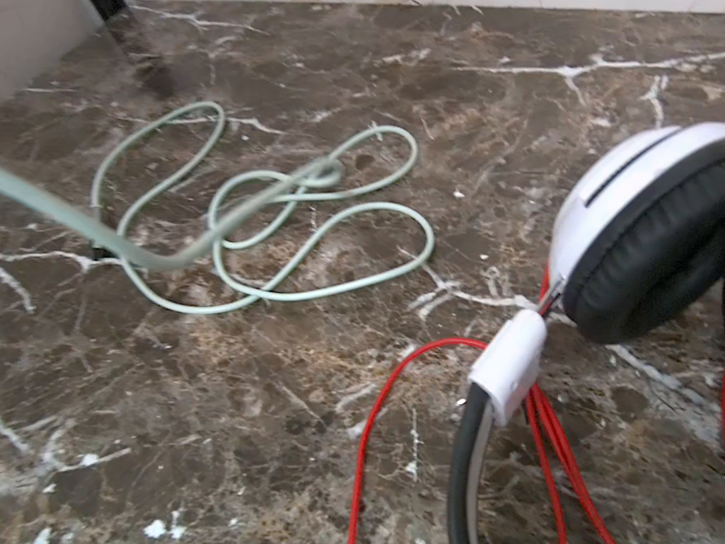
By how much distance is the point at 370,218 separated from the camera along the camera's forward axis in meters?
0.334

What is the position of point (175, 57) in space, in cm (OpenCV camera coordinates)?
(-20.1, -21.7, 57.4)

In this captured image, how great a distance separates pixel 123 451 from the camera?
273 mm

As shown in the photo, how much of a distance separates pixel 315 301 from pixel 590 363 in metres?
0.164

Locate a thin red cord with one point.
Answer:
(357, 483)

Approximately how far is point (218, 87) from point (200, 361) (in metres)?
0.305

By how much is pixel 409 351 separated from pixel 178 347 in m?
0.147

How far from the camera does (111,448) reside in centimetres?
27.6

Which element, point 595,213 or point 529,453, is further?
point 529,453

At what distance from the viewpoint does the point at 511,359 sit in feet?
0.568

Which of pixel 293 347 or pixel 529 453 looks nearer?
pixel 529 453

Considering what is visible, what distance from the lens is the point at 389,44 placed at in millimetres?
474

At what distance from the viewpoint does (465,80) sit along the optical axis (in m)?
0.405

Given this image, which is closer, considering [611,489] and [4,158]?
[611,489]

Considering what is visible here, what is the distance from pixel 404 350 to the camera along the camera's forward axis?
261 mm

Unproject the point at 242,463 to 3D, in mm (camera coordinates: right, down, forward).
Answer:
(-60, 93, 248)

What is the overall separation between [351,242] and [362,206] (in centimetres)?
3.0

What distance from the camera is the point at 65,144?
512mm
